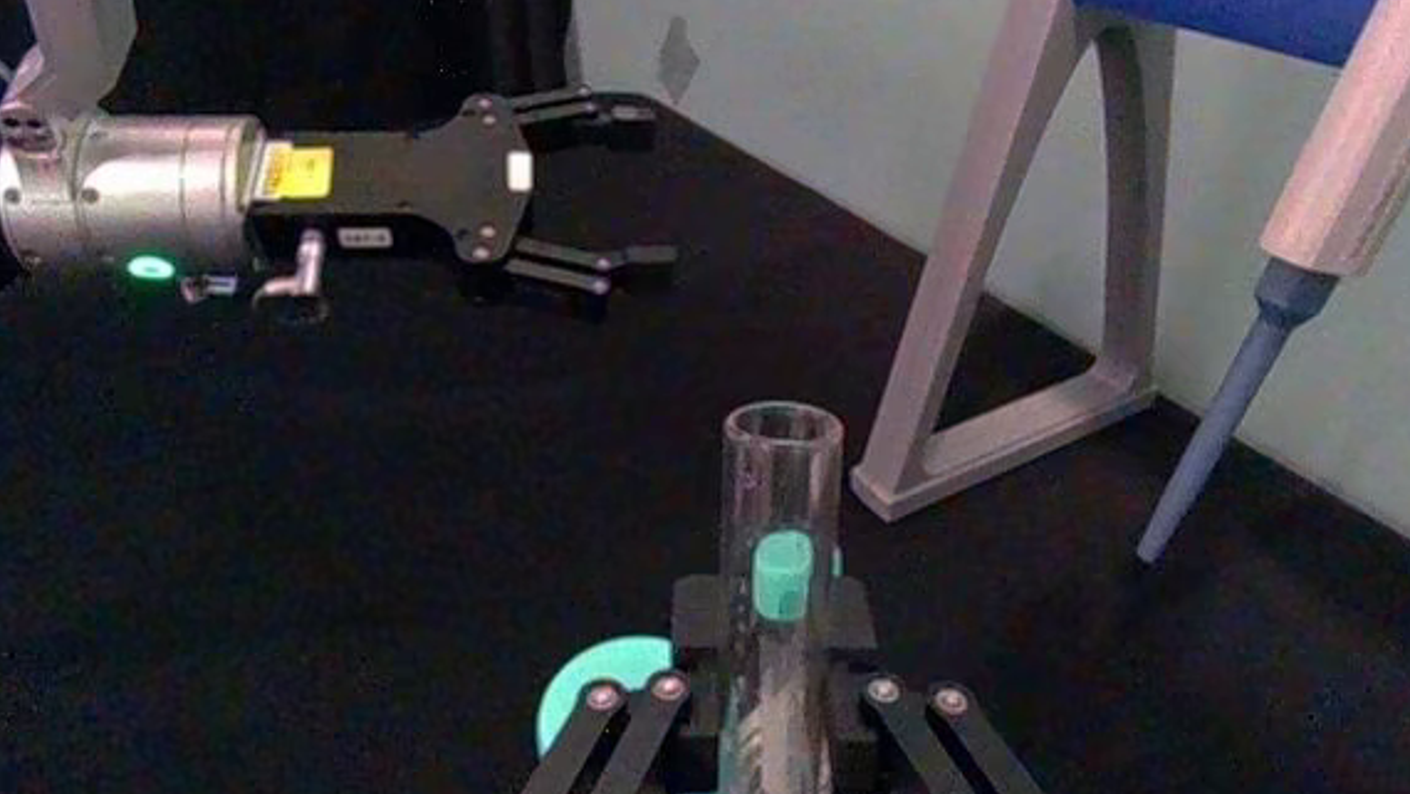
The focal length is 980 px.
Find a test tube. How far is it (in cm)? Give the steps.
Location: (770, 728)
Opposite edges: (725, 601), (829, 605)
Size in pixels = √((829 - 725)² + (605 - 601)²) = 104 px
Real size ≈ 1.5 cm
Distance = focal length · real size / size in pixels = 980 · 1.5 / 104 = 14.1 cm
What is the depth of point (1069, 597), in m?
0.358
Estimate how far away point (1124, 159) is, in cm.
38.6
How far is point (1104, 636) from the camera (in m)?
0.342
